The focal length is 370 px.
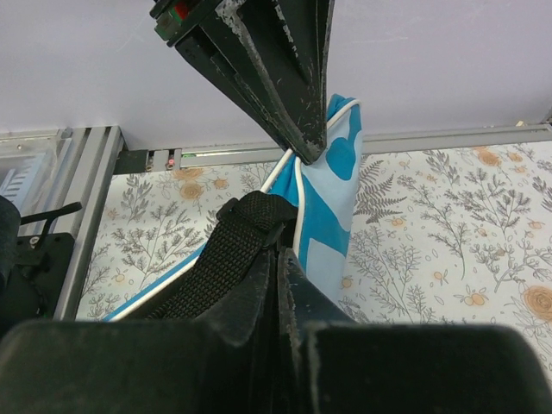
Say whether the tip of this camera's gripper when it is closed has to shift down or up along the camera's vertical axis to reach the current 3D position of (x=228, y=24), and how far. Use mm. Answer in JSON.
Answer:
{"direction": "up", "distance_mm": 88}

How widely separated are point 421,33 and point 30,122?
57.6 cm

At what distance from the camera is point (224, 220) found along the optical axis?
14.7cm

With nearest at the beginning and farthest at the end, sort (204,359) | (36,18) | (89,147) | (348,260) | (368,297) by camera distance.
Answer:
(204,359) < (368,297) < (348,260) < (36,18) < (89,147)

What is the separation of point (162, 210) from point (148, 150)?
5.94 inches

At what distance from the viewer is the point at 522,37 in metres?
0.523

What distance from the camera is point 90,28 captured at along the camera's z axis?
465mm

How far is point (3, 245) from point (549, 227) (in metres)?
0.547

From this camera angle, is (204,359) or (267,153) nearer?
(204,359)

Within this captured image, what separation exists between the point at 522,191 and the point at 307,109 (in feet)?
1.374

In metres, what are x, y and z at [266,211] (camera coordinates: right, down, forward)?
(-0.004, 0.002, 0.148)

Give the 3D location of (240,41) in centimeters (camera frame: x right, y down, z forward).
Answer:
(-1.4, -6.3, 14.3)

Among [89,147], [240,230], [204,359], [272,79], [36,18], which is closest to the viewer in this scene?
[204,359]

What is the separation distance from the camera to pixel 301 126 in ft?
0.581

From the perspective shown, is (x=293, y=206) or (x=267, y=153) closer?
(x=293, y=206)

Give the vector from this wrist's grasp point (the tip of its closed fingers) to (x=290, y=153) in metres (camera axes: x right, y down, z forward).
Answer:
(0.007, -0.046, 0.036)

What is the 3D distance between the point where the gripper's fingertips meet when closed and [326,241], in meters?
0.037

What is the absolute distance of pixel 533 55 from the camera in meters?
0.545

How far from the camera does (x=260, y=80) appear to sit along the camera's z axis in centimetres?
15.5

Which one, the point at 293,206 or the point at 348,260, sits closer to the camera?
the point at 293,206

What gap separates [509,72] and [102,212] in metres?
0.616

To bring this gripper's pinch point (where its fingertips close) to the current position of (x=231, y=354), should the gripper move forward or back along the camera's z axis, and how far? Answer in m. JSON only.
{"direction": "back", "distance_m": 0.107}

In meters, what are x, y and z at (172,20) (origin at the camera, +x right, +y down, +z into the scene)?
(-0.045, -0.081, 0.162)

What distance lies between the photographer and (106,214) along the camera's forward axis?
448 millimetres

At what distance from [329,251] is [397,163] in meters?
0.367

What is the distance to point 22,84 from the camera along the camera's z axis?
1.669ft

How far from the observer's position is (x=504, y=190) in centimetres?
47.3
